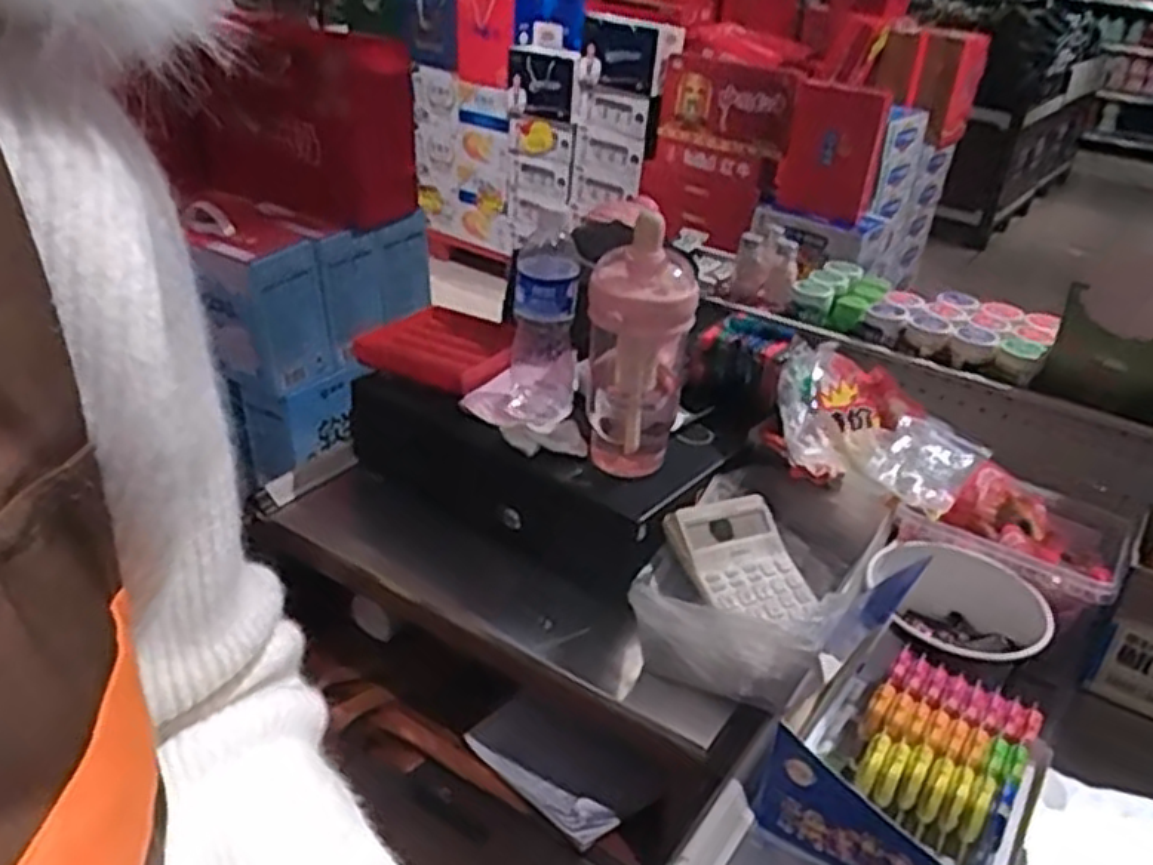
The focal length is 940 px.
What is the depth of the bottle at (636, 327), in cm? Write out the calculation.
Opposite edges: (645, 211), (639, 478)
Actual span ~ 24.7 cm
Span in the image = sqrt((645 - 639)**2 + (478 - 211)**2) = 267 px
Depth = focal length * actual span / span in the image = 940 * 24.7 / 267 = 87.0 cm
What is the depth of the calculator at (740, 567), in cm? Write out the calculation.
Opposite edges: (714, 502), (779, 624)
Actual span ~ 12.7 cm
Span in the image = sqrt((779 - 714)**2 + (624 - 502)**2) = 138 px
Depth = focal length * actual span / span in the image = 940 * 12.7 / 138 = 86.5 cm
